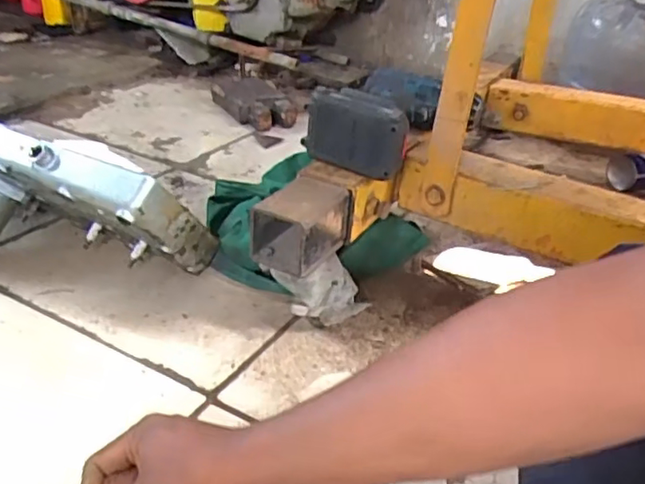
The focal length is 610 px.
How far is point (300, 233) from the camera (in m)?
0.605
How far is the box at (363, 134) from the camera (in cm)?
66.6
